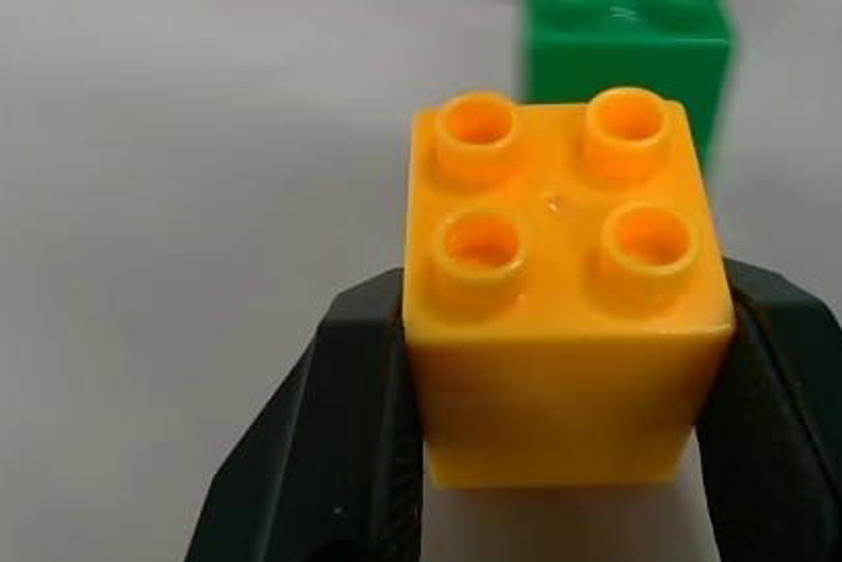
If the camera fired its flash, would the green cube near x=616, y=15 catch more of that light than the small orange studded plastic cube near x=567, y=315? no
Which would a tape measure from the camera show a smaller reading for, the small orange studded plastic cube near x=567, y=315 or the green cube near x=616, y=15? the small orange studded plastic cube
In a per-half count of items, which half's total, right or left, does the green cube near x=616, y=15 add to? right
